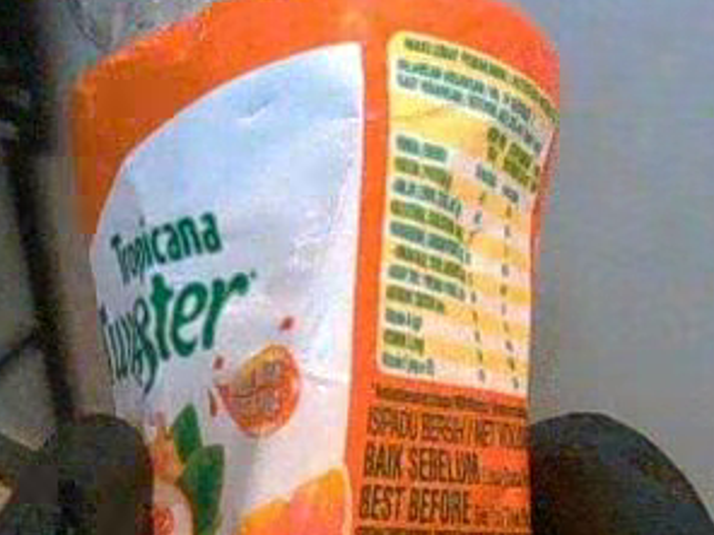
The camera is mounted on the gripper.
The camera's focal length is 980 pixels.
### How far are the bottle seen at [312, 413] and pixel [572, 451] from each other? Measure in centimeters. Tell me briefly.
The direct distance between the bottle seen at [312, 413] and pixel [572, 451] works out to 2.3 cm.

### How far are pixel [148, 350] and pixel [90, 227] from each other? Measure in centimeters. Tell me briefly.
The direct distance between pixel [148, 350] and pixel [90, 227] works out to 1.8 cm.

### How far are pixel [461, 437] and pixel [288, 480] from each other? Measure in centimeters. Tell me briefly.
The direct distance between pixel [461, 437] and pixel [288, 480] works out to 1.5 cm.

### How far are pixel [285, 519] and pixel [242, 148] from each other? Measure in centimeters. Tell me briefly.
The direct distance between pixel [285, 519] and pixel [242, 148] works out to 3.2 cm.

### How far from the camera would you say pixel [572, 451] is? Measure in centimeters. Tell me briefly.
From the viewpoint of this photo, pixel [572, 451] is 8.5 cm away.

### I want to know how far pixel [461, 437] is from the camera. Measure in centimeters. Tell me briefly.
From the lens, pixel [461, 437] is about 8.1 cm away.

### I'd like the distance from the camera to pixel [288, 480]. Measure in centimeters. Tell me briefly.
The estimated depth of pixel [288, 480] from the camera is 7.7 cm.

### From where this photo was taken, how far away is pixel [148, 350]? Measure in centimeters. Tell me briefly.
The range from the camera to pixel [148, 350] is 8.8 cm.

